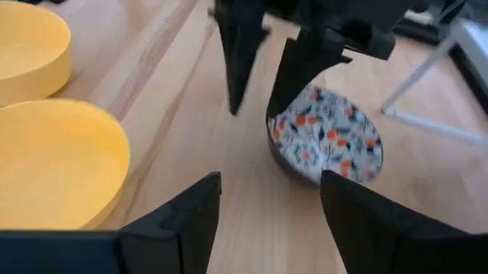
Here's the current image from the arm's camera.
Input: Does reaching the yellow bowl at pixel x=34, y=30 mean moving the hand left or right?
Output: left
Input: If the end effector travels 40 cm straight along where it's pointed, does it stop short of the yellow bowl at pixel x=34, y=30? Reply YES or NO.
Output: NO
